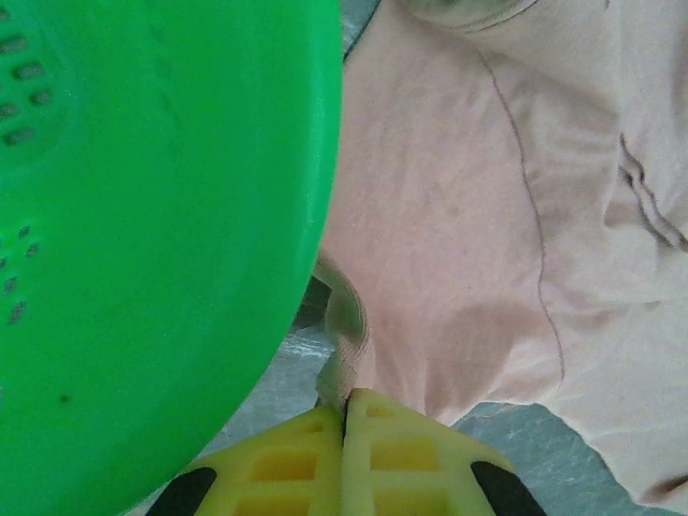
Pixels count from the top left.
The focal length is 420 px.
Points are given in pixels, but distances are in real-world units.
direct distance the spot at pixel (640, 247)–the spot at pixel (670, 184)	3.2cm
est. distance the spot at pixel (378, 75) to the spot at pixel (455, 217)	6.9cm
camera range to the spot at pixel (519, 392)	21.8cm
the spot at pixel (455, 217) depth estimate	18.3cm
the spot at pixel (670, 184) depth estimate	19.2cm
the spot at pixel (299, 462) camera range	7.0cm
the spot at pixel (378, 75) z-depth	14.8cm
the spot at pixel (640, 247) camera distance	20.5cm
